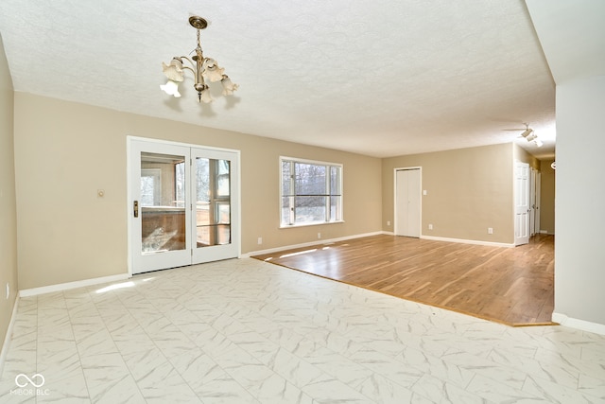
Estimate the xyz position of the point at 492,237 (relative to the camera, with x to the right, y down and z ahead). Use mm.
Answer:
(4514, 829, 6660)

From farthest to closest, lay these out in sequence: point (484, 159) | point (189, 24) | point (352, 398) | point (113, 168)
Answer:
point (484, 159)
point (113, 168)
point (189, 24)
point (352, 398)

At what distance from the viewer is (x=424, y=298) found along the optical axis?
10.7 feet

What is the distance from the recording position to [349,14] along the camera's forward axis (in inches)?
76.0

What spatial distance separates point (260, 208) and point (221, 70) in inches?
158

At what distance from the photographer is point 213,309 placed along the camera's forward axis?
2.96 meters

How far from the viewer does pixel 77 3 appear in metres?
1.82

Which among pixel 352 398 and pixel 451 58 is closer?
pixel 352 398

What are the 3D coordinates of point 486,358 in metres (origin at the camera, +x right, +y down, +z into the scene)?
(1.35, 1.14, 2.06)

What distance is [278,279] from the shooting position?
13.3 ft

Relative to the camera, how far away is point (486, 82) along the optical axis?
3070mm

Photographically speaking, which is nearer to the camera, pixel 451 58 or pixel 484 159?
pixel 451 58

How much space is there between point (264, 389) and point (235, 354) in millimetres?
472

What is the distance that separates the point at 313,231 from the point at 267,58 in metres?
4.77

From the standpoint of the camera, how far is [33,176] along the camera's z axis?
338 cm

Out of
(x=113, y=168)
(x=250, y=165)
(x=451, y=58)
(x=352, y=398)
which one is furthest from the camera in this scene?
(x=250, y=165)

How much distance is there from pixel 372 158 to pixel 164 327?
287 inches

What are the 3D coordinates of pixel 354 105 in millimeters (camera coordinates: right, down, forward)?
(699, -1309, 3814)

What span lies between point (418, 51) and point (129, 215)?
419cm

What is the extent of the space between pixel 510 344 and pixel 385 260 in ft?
9.65

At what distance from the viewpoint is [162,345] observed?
2.25 meters

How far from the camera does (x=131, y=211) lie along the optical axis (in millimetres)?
4133

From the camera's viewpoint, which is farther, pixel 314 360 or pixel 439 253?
pixel 439 253
